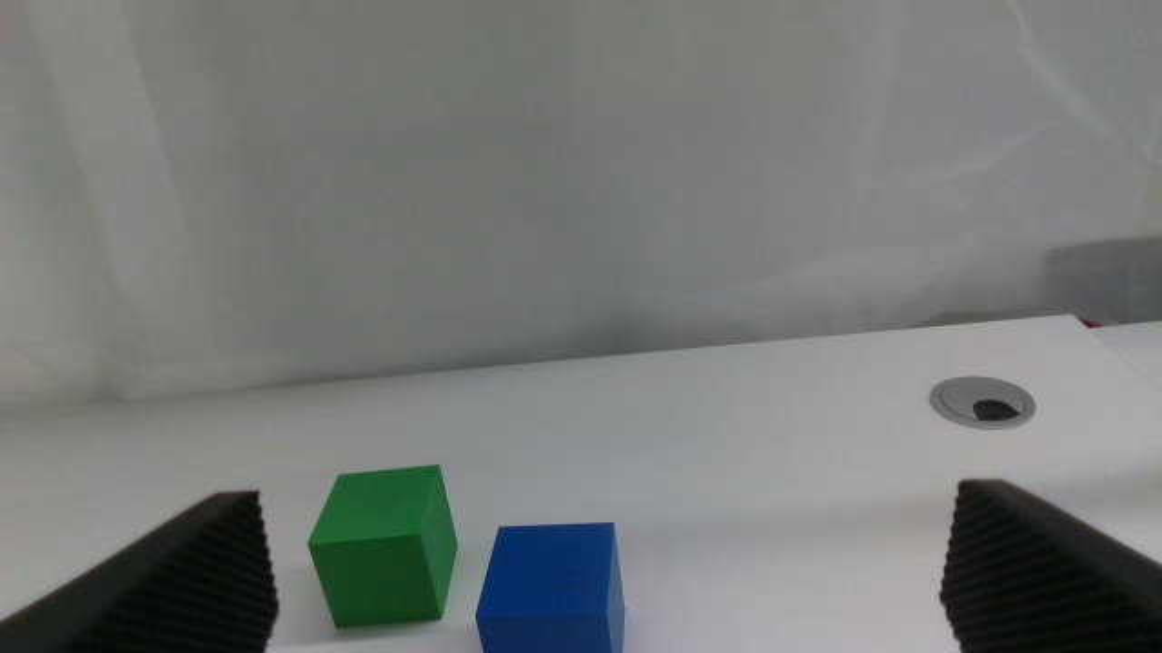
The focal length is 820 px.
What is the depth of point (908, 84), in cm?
53.4
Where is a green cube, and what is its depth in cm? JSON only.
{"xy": [382, 543], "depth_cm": 35.6}
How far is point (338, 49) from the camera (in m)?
0.501
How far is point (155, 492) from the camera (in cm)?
49.8
